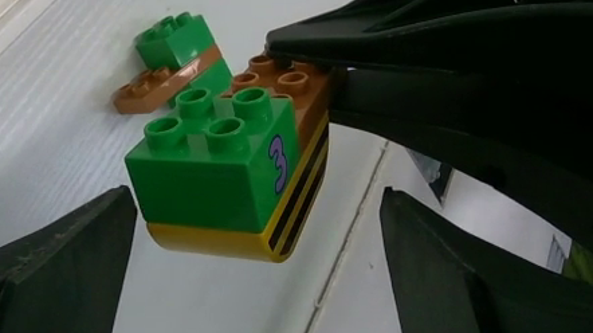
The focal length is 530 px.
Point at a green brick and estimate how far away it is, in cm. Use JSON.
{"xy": [212, 164], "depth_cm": 11.2}
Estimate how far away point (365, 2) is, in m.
0.18
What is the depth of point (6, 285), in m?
0.08
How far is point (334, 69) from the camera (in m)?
0.17
